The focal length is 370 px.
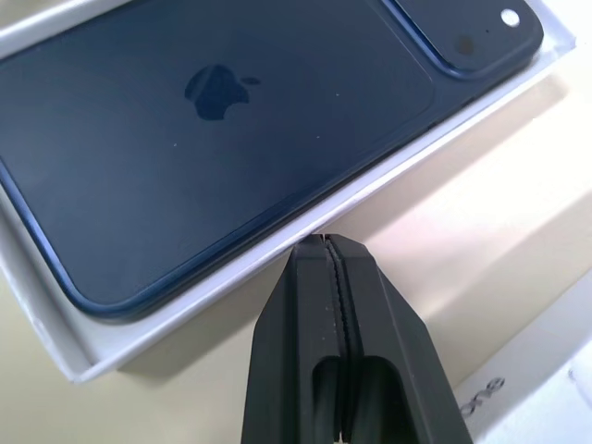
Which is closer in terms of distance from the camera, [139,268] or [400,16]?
[139,268]

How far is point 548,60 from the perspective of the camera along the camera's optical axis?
129 millimetres

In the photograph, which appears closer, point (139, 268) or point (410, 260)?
point (139, 268)

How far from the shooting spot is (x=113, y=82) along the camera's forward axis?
10.0cm

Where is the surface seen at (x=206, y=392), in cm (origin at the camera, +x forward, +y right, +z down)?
(9.6, -2.2, 4.5)

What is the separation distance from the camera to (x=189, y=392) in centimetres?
9.6

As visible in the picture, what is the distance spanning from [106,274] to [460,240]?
4.10 inches

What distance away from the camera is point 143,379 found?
0.10 m

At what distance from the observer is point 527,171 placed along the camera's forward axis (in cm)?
12.6

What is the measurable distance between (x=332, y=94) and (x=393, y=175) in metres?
0.03

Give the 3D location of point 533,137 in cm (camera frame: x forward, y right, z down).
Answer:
(12.8, 8.6, -3.0)

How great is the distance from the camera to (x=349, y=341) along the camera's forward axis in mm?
61

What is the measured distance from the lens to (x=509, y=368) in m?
0.10

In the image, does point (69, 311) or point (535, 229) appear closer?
point (69, 311)

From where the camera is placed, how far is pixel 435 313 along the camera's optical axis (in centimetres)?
11.1

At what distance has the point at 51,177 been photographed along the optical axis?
9.2 centimetres

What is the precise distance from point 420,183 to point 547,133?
0.06 m

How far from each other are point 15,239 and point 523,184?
15.5cm

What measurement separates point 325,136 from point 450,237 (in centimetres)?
5.4

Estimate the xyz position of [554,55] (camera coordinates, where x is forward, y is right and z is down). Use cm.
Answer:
(13.1, 9.5, -6.0)

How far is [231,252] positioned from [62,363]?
0.144 ft
